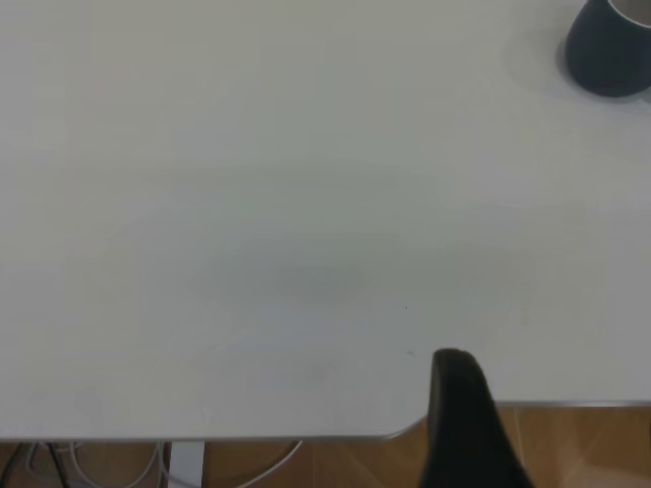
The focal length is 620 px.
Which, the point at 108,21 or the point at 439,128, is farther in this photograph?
the point at 108,21

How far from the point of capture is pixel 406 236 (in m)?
0.516

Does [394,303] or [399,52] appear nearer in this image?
[394,303]

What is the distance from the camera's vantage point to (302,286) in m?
0.494

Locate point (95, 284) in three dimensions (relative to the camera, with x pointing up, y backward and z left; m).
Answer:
(-0.026, -0.489, 0.185)

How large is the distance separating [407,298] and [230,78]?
26.4 cm

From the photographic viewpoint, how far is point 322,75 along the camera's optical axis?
22.98 inches

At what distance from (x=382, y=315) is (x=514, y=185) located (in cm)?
16.8

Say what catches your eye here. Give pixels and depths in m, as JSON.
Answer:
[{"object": "cup", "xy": [611, 51], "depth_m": 0.525}]

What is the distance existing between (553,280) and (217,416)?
28.3 cm

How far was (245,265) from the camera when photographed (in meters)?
0.500

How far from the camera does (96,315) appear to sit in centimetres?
47.8

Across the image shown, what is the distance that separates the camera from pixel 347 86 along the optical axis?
580 mm

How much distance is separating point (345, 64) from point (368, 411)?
1.063ft

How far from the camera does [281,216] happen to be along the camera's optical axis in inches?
20.47

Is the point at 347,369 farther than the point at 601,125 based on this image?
No

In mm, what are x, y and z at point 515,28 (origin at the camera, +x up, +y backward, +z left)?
(219, -616, -179)

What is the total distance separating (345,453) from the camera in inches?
54.13
